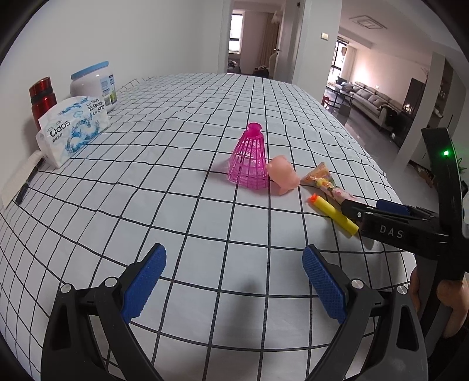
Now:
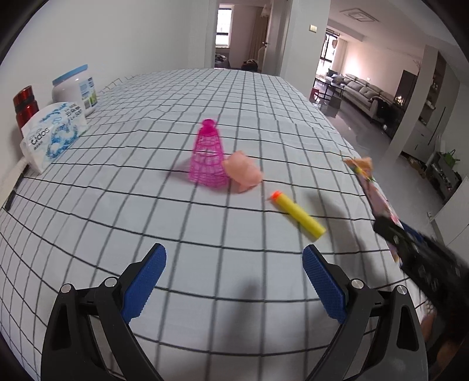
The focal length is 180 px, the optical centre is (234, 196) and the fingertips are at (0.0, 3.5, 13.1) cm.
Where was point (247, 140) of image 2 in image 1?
[278, 146]
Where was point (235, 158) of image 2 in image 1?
[278, 163]
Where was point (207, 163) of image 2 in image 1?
[249, 165]
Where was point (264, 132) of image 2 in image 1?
[292, 138]
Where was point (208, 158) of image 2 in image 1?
[252, 160]
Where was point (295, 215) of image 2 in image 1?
[336, 218]
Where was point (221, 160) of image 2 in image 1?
[264, 163]
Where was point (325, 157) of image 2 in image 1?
[349, 165]
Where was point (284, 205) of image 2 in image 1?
[324, 208]
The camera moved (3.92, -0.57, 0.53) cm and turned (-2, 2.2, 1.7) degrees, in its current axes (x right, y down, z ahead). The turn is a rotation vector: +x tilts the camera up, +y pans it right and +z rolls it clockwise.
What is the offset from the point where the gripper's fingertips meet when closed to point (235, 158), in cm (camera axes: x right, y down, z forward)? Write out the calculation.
Match in image 1: (278, 163)
Lens distortion: small
Without the rotation = (278, 163) rotated by (2, -2.2, -1.7) degrees = (270, 156)
Disparity in x = 270 − 235 = 35 px
Pixels from centre = 270 − 234 = 36 px
Depth = (focal length × move right − pixels from centre × move ahead) ÷ disparity = (180 × 3.92 − 36 × 0.53) ÷ 35 = (705.6 − 19.08) ÷ 35 = 686.52 ÷ 35 = 19.6 cm
Right of the camera = (x − centre x) × depth ÷ focal length = (235 − 234) × 19.6 ÷ 180 = 0.1 cm
Down from the camera = (y − centre y) × depth ÷ focal length = (158 − 196) × 19.6 ÷ 180 = -4.1 cm
From the fingertips = (right, down, depth) − fingertips = (0.1, -4.1, 19.6) − (0.0, 3.5, 13.1) = (0.1, -7.6, 6.5) cm
If I closed now, would that point be between the fingertips? no
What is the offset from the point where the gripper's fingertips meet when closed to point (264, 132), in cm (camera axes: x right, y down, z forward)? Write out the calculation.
Match in image 1: (292, 138)
Lens distortion: too large to triangulate
Depth ≈ 31.0 cm
Right of the camera ≈ 5.4 cm
Down from the camera ≈ -11.6 cm
From the fingertips = (right, down, depth) − fingertips = (5.4, -11.6, 31.0) − (0.0, 3.5, 13.1) = (5.4, -15.1, 17.9) cm
If I closed now, would that point be between the fingertips? no
